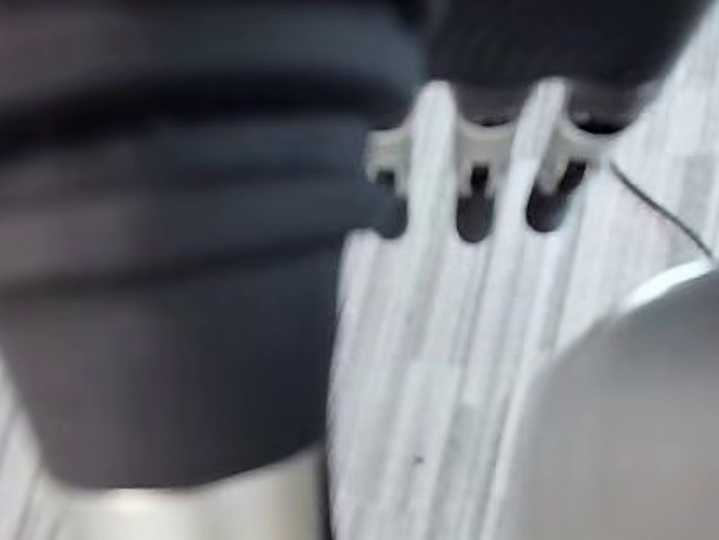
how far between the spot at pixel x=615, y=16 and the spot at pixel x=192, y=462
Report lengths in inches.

approximately 3.0 inches

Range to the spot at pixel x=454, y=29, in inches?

approximately 2.7 inches

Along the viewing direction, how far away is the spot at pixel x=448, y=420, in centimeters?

approximately 61.9 centimeters

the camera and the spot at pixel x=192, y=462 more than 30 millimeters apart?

yes

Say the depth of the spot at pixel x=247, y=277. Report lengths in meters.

approximately 0.062 meters

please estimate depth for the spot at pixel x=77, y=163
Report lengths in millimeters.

approximately 65 millimeters

